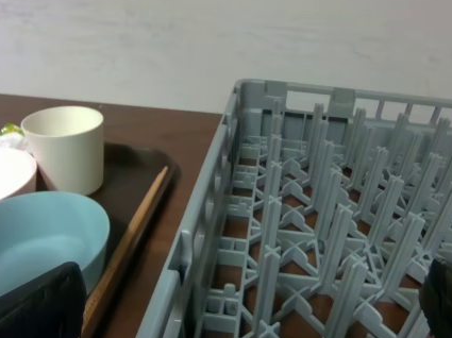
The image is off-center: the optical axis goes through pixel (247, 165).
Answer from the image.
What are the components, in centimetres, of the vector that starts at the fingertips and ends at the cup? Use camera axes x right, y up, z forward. (-17.2, 5.3, 23.5)
